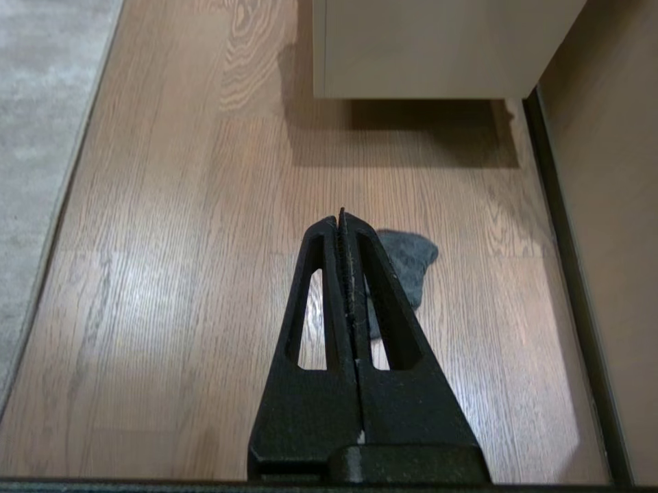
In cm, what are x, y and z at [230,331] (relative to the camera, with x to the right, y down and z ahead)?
(-16.5, 13.8, 71.5)

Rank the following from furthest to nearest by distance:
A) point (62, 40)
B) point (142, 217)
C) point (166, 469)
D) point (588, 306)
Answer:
point (62, 40) → point (142, 217) → point (588, 306) → point (166, 469)

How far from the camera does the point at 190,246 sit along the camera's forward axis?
77.5 cm

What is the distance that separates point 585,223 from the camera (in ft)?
2.394

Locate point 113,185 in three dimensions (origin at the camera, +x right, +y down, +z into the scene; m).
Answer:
(-0.418, -0.119, 0.820)

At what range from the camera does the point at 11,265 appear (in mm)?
738

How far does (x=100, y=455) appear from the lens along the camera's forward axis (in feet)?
2.073

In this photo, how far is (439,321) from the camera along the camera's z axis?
2.418ft

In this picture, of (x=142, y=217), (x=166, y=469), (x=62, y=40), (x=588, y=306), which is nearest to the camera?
(x=166, y=469)

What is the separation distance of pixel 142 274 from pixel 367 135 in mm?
505

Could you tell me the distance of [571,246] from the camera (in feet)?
2.506

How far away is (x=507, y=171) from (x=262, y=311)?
1.775 feet

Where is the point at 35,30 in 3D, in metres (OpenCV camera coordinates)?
(-0.691, -0.508, 0.975)

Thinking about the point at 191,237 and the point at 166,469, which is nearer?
the point at 166,469

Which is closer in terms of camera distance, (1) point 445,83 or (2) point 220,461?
(2) point 220,461

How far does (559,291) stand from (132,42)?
1028 mm

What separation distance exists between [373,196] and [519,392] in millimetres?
407

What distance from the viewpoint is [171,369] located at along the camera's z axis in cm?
68.7

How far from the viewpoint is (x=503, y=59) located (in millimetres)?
728

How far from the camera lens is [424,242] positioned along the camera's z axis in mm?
774

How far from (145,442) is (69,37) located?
2.979ft

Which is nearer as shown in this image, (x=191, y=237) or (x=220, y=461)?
(x=220, y=461)

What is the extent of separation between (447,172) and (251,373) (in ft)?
1.709
